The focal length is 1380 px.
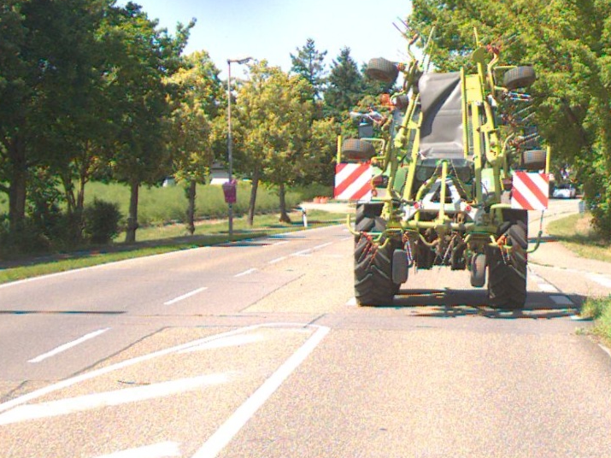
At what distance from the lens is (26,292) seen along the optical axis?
2139 cm

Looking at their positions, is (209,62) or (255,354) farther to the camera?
(209,62)

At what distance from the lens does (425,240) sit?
1621 cm

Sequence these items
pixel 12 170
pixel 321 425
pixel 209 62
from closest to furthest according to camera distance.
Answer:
1. pixel 321 425
2. pixel 12 170
3. pixel 209 62

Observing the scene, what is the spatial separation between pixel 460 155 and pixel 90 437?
7908 millimetres

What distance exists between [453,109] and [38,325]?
5226 mm

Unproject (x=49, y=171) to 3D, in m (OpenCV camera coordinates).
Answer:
(-9.05, -1.99, 50.76)

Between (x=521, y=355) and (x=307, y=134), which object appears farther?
(x=307, y=134)

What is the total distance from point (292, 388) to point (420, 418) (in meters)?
1.63

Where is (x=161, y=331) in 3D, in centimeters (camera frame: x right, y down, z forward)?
(-153, 105, 1521)

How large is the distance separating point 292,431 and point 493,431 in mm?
1285

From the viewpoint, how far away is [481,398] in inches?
400

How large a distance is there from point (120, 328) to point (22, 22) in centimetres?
2145

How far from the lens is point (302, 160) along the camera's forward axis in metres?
76.2

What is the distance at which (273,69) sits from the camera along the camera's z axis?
3023 inches

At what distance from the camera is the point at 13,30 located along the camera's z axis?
35381 mm

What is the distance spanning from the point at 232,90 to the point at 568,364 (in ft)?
189

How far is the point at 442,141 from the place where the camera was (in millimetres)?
15738

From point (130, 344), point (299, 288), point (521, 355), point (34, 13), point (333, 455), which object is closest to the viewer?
point (333, 455)

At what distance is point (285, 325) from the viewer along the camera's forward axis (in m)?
15.8

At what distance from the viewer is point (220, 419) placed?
9.39m

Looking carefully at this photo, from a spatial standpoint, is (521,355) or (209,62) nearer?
(521,355)

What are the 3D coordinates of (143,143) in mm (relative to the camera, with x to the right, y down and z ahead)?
(-6128, -3128, 53731)
